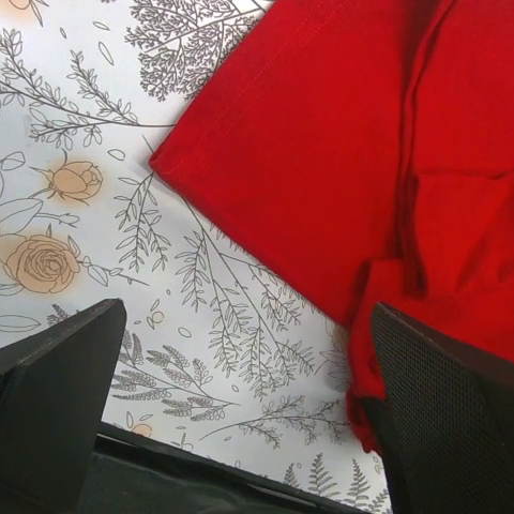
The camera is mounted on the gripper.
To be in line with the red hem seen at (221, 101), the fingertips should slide 1.1 cm to the left.
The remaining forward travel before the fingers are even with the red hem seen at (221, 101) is 8.7 cm.
